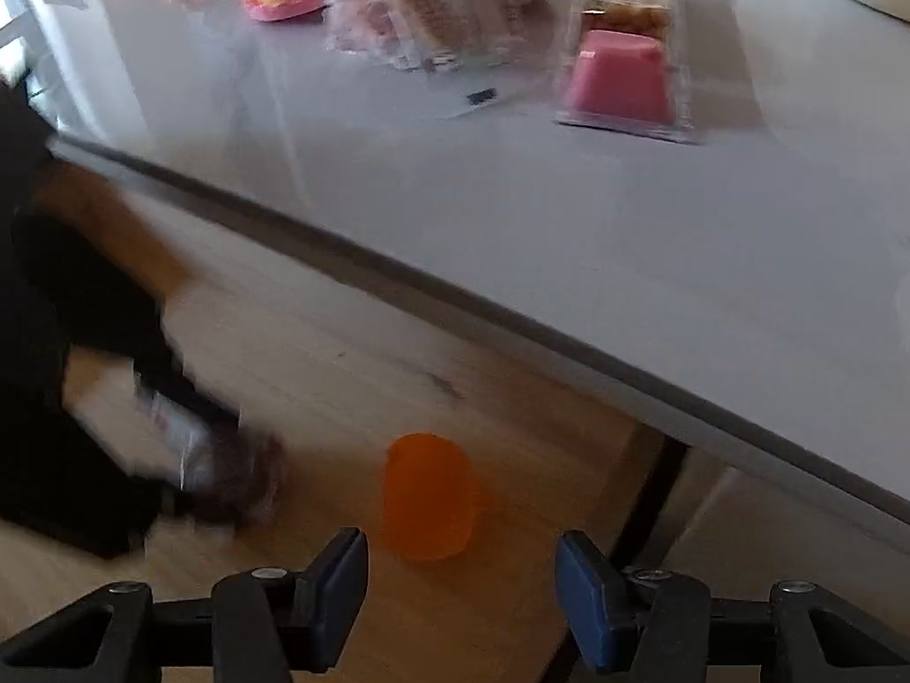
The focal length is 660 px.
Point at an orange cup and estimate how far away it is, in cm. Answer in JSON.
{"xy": [430, 499], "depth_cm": 28.1}
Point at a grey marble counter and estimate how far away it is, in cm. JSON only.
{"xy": [629, 234], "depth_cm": 14.7}
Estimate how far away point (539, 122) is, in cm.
17.1
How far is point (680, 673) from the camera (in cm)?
6.7
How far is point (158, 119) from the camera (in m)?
0.187
